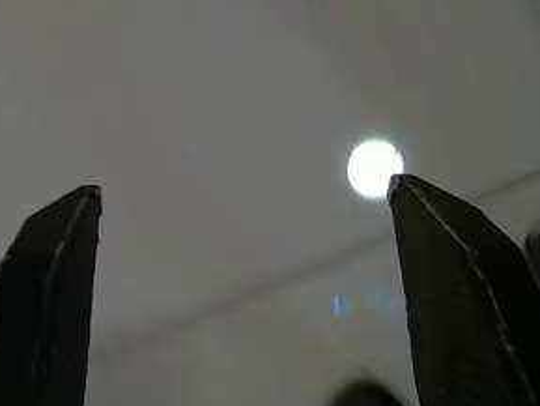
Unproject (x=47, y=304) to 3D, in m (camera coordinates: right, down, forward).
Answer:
(-0.024, 0.011, 0.083)

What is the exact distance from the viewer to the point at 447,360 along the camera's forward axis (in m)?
0.09

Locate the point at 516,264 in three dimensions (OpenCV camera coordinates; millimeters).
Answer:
(27, 7, 89)

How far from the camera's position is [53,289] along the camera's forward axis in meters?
0.09

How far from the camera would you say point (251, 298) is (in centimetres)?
64.4

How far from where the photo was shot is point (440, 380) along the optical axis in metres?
0.10

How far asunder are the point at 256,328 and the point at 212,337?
3.8cm

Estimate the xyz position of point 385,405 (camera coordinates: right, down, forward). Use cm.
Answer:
(9.1, 16.0, 64.4)

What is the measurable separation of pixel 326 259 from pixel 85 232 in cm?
54.9

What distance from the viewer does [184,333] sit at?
64.5cm

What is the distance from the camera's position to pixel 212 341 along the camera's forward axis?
64.0 centimetres

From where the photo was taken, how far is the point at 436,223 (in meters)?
0.10

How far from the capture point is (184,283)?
65.2 centimetres

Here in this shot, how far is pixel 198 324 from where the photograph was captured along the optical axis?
646 mm
